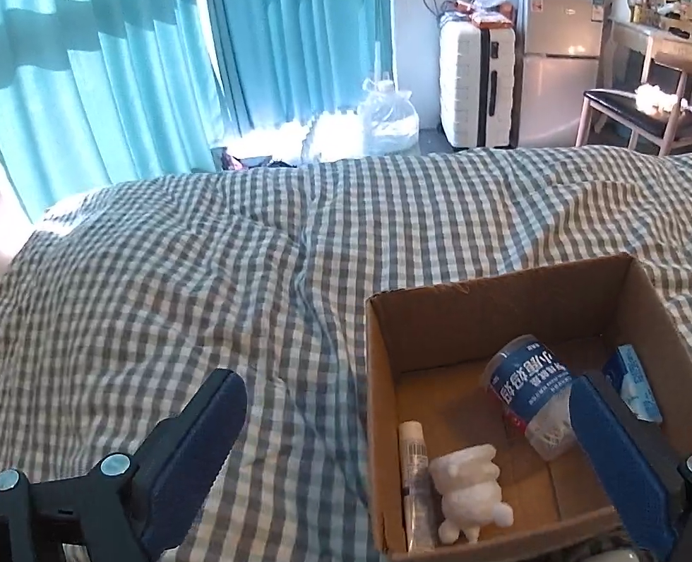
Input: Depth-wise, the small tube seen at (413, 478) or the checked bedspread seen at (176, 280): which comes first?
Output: small tube
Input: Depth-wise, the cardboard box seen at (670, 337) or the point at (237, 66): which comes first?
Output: cardboard box seen at (670, 337)
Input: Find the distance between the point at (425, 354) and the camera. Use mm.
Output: 367
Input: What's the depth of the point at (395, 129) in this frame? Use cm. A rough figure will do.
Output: 157
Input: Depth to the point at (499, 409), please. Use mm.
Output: 340
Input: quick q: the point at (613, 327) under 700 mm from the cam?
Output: Yep.
